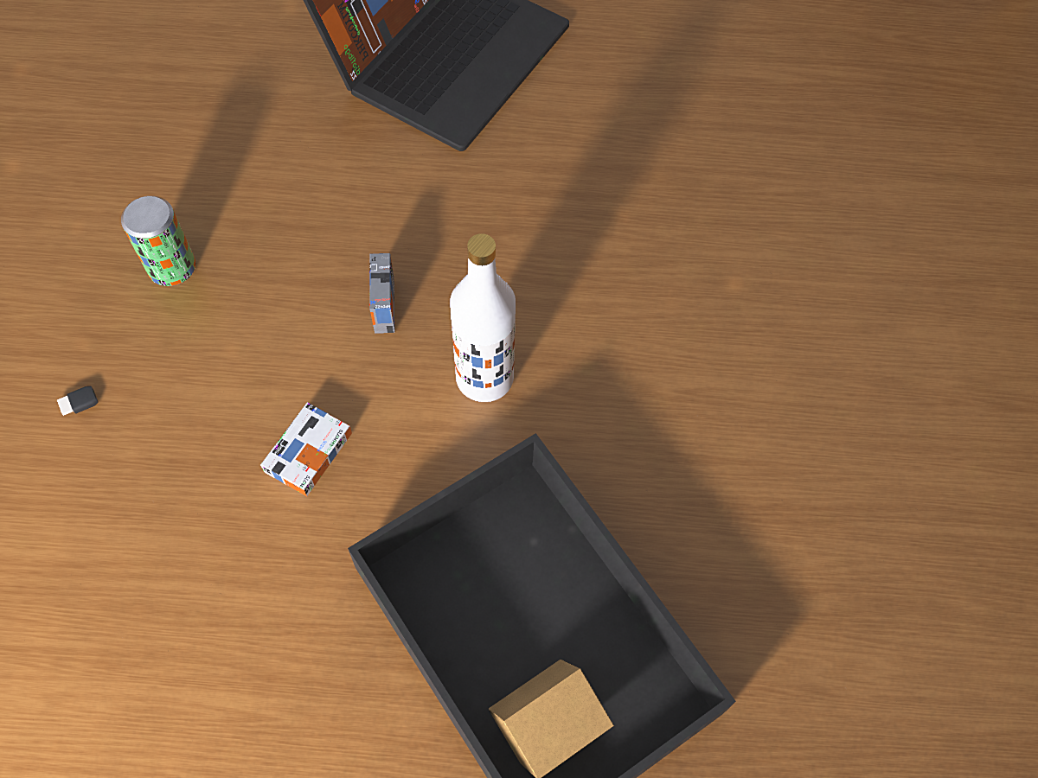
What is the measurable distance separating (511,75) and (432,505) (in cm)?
72.4

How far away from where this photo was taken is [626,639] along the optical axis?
1259 millimetres

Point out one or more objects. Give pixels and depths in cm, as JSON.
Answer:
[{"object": "box", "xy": [551, 717], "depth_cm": 113.4}, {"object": "laptop", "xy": [437, 56], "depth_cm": 164.8}]

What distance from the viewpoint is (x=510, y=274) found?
4.881ft

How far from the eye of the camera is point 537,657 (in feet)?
4.094

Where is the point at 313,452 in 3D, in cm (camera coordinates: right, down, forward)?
(-25.4, 7.9, 133.5)

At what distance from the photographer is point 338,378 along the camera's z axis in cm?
141.1

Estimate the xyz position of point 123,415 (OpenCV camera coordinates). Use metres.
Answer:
(-0.507, 0.034, 1.382)

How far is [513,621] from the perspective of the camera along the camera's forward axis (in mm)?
1267

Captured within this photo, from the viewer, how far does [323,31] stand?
1.539m

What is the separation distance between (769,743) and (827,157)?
33.38 inches

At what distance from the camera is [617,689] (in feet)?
4.045

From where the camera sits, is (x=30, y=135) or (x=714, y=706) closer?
(x=714, y=706)

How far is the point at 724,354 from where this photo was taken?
4.711ft

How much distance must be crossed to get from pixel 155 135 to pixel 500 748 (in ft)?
3.300

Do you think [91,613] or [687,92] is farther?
[687,92]

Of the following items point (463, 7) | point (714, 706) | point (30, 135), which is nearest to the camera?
point (714, 706)

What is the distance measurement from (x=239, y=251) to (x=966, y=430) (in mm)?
1001
